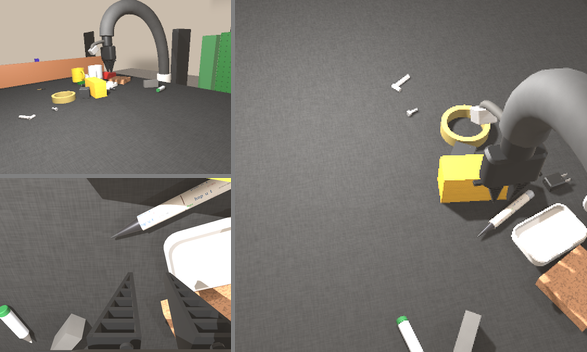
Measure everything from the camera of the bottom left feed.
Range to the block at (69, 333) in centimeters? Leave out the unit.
26.3

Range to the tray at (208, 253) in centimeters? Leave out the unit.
21.7

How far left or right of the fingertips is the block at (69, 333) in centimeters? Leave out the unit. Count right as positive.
-9.0

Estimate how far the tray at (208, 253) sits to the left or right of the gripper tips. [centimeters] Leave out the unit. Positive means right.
8.2

